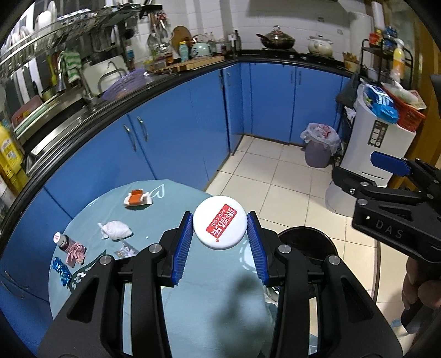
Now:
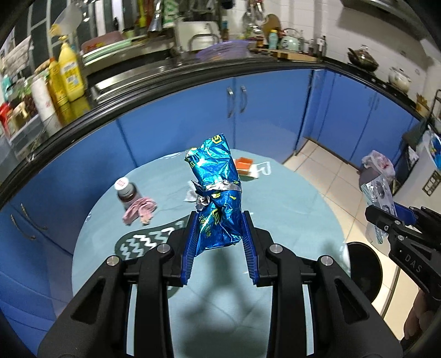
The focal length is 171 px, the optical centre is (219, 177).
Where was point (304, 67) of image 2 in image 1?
[208, 71]
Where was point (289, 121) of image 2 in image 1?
[209, 127]
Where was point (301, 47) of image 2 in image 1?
[213, 49]
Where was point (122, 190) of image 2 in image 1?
[58, 242]
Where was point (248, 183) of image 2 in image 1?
[146, 210]
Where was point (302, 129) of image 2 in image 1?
[229, 129]
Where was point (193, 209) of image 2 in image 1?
[106, 244]
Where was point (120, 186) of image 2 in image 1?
[56, 240]
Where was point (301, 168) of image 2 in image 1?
[241, 166]
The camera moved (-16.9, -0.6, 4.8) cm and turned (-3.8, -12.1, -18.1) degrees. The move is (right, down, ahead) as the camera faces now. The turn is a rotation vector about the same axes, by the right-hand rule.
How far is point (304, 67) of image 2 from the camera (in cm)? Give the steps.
Same point in image 1: (208, 71)
Lens distortion: too large to triangulate
Estimated depth ≈ 72.8 cm
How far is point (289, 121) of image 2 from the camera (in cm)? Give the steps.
Same point in image 1: (209, 127)
Lens distortion: too large to triangulate
Estimated depth ≈ 94.1 cm
